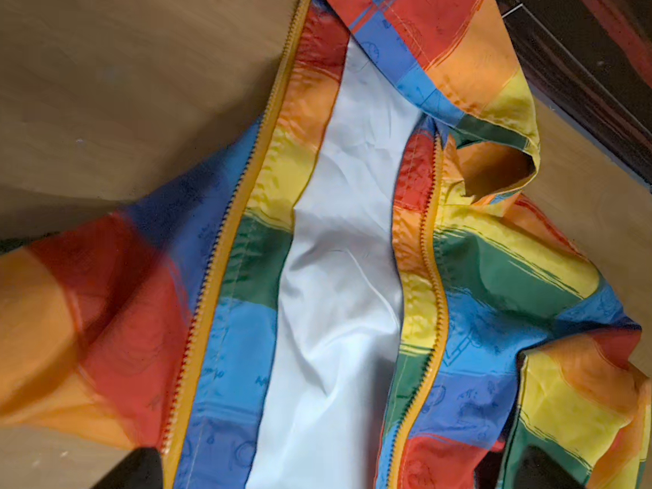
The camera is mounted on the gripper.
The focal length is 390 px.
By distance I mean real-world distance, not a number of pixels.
- What's the as-the-crow-flies distance from the point at (317, 69) to the point at (151, 322)? Answer in a sentence.
- In the real scene, the point at (317, 69) and the point at (151, 322) are separated by 19.6 centimeters, point to point.
- Checking: how far is the point at (612, 242) from my camera right now? Answer in a sentence.
- From where the picture was taken, the point at (612, 242) is about 53.1 centimeters away.
- does the point at (317, 69) sit closer to the lens than the point at (151, 322) does
(Y/N)
- N
- how far is the point at (147, 378) from the point at (612, 242) in real life
Answer in a sentence.
- The segment joining the point at (612, 242) and the point at (147, 378) has a length of 60.0 centimeters.
- Of the point at (147, 378) and the point at (566, 184), which has the smaller depth? Answer in a sentence.
- In the comparison between the point at (147, 378) and the point at (566, 184), the closer to the camera is the point at (147, 378).
- Find the distance between the point at (537, 195) and the camera. Answer in a sentence.
- The point at (537, 195) sits 44.2 centimeters from the camera.
